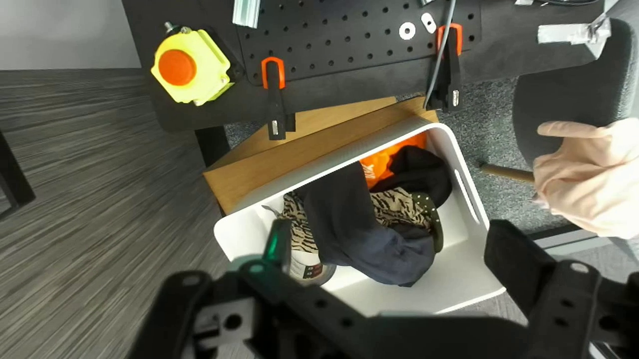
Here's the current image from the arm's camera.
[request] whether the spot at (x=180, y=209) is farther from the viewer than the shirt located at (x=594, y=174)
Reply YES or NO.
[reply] YES
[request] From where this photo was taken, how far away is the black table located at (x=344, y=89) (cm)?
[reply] 49.9 centimetres, roughly.
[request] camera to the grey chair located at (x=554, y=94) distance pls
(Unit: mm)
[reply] Roughly 663 millimetres from the viewpoint.
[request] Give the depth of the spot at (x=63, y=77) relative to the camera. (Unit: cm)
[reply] I'd estimate 63.8 centimetres.
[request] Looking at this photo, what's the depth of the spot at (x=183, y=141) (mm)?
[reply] Its depth is about 1028 millimetres.
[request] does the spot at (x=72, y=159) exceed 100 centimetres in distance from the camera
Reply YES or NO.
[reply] NO
